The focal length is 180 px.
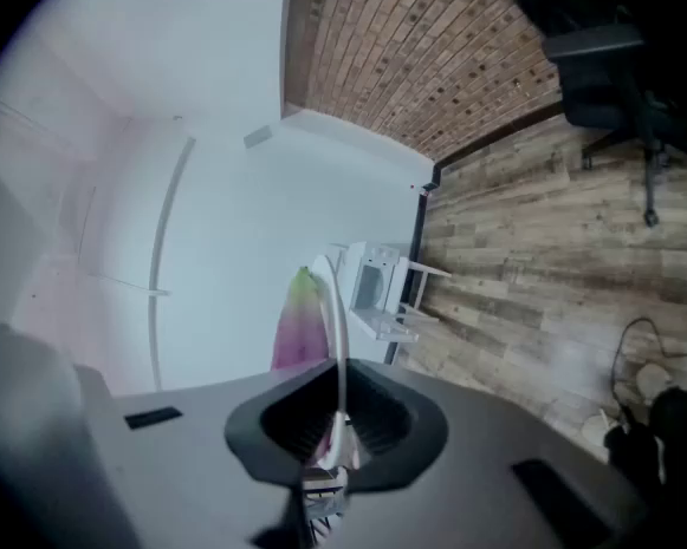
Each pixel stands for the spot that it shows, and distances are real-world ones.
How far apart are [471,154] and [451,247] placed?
2.497 feet

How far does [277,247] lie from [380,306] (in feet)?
2.66

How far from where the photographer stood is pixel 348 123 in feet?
3.59

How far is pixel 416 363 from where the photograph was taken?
126.1 centimetres

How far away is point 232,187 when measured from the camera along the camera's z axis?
1076 mm

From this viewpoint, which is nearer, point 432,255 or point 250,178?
point 250,178

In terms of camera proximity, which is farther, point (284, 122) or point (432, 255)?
point (432, 255)

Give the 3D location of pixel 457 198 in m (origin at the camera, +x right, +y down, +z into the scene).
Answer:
(0.864, -0.570, 1.155)

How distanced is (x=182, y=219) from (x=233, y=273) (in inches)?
22.35

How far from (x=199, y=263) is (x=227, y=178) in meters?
0.65

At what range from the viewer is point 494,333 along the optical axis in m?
0.76

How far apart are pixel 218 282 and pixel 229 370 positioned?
0.70 metres

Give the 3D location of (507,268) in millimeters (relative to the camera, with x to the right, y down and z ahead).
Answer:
(878, -23, 754)

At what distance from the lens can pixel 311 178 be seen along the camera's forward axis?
1.22 meters

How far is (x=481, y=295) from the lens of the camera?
88.7 cm

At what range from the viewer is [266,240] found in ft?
3.89

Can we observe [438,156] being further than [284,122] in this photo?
Yes

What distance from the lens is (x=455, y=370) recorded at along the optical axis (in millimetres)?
930

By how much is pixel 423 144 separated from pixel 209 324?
83.92 inches

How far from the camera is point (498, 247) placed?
2.695ft

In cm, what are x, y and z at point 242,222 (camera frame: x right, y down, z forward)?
(-70.6, -36.1, 112.7)
